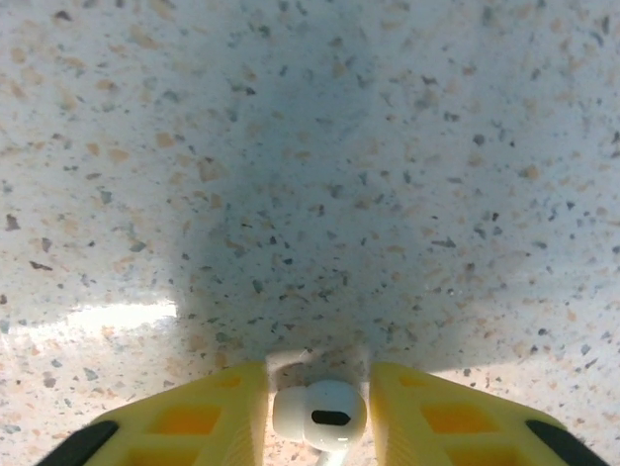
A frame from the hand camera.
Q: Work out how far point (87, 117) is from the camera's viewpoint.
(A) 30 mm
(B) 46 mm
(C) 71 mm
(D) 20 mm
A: C
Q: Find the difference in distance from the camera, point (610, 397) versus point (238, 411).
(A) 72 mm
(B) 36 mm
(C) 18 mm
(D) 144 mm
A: B
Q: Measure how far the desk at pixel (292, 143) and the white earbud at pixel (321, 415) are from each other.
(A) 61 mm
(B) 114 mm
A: A
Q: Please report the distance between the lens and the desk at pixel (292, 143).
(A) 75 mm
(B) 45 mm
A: A
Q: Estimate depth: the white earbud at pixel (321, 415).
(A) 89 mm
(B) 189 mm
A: A
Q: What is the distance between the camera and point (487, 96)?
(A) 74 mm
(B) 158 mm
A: A
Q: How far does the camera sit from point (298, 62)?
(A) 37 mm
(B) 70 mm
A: B
